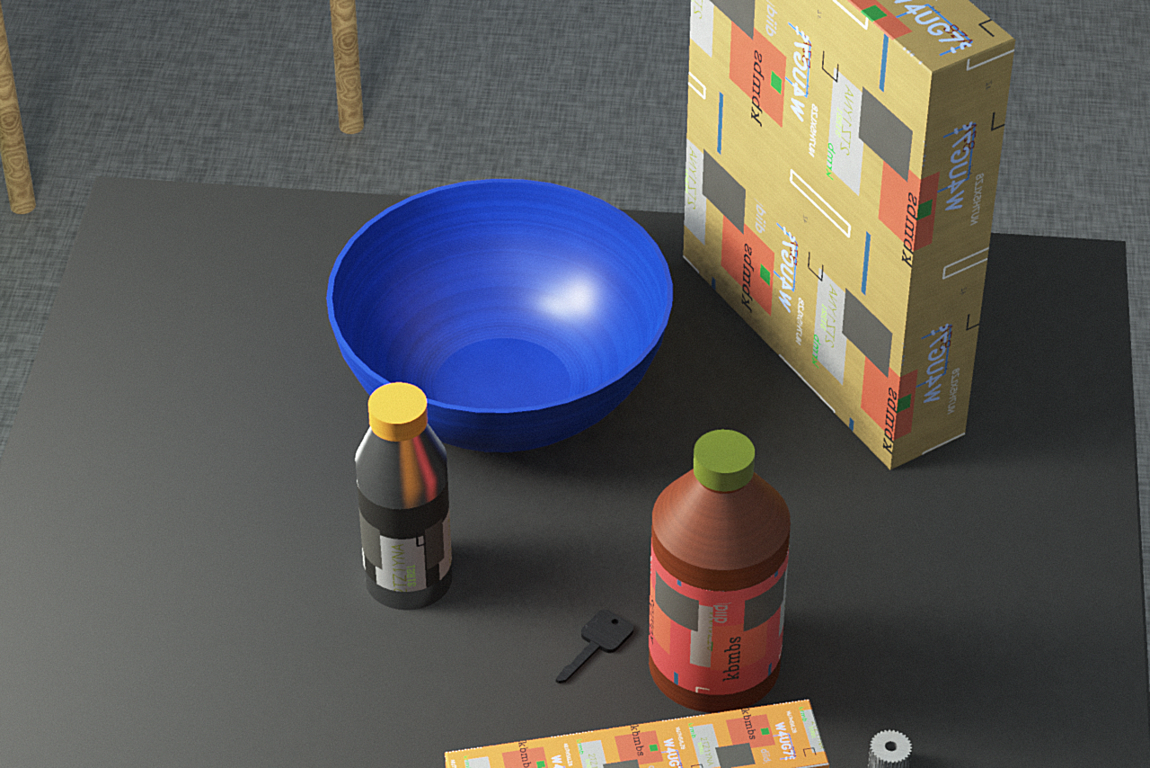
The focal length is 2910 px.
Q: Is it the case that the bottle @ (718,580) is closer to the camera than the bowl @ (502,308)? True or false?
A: true
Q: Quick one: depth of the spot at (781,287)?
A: 1.68 meters
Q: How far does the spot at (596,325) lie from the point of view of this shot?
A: 1.71 meters
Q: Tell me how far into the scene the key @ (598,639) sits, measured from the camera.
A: 1.56 meters
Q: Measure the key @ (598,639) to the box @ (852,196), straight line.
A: 0.27 meters
